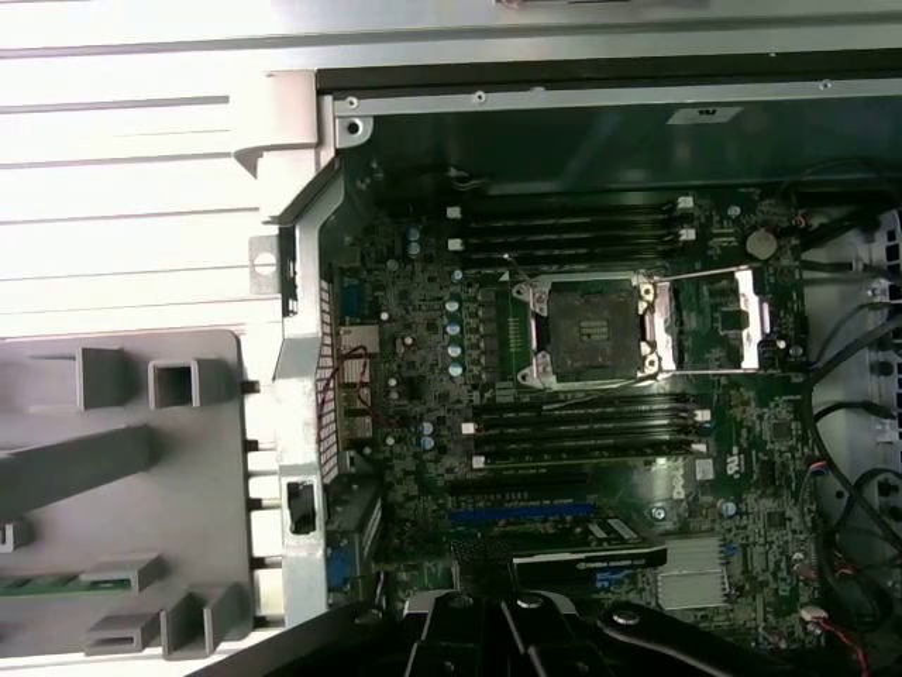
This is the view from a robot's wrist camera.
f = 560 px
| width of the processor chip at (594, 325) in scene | 6.0 cm |
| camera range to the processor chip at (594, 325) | 36.2 cm |
